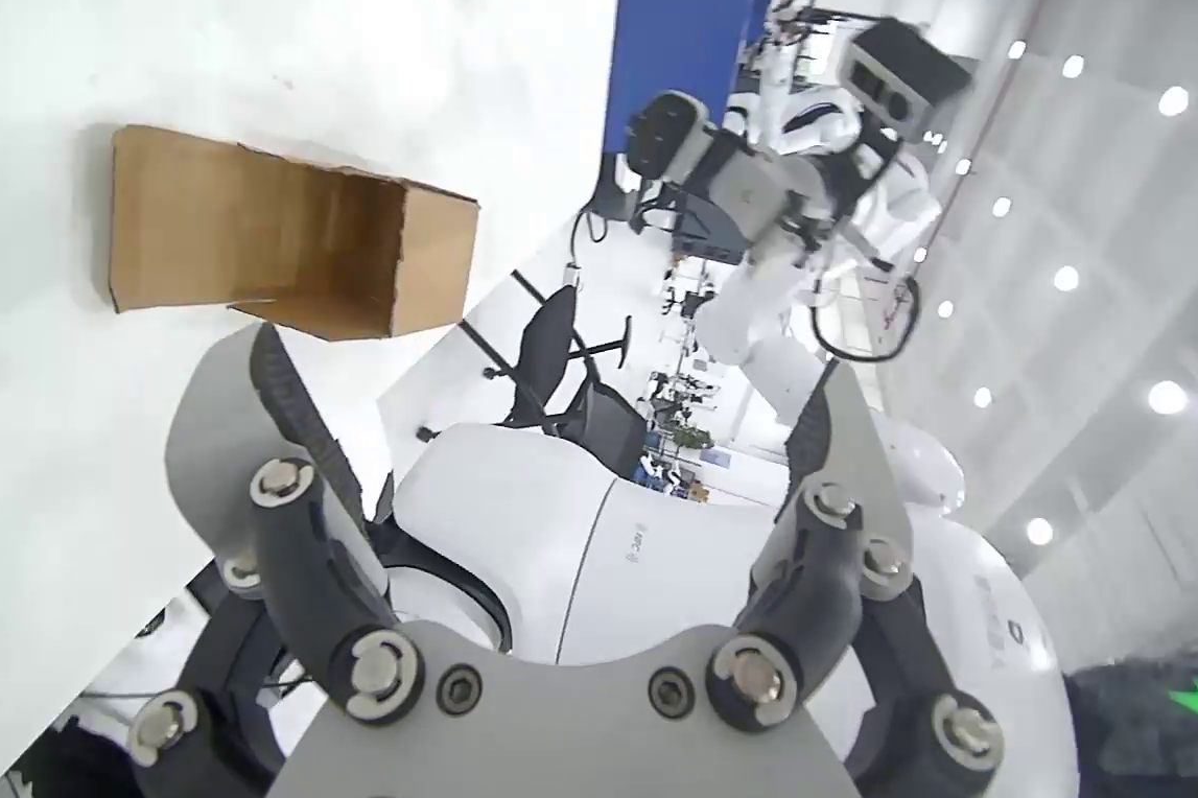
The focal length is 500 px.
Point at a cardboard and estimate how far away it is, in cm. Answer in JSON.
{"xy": [326, 251], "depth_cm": 30.2}
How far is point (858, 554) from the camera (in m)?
0.076
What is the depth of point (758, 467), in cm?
662.7
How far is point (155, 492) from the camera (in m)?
0.244
